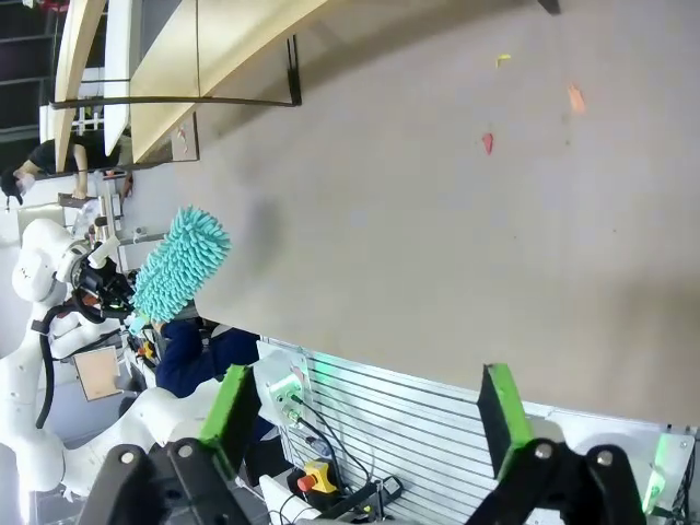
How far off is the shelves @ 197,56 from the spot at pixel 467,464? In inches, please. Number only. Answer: 32.8
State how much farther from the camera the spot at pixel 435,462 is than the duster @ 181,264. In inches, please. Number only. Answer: 4.9
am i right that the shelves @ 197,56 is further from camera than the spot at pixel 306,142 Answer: no
